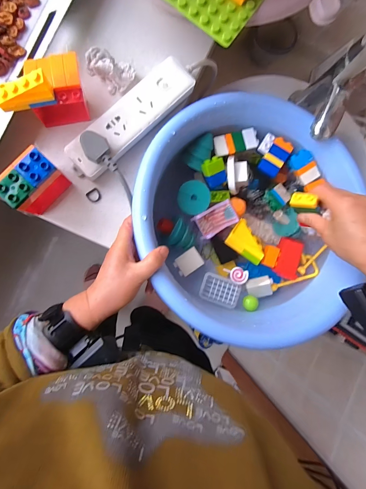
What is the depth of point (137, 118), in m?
0.378
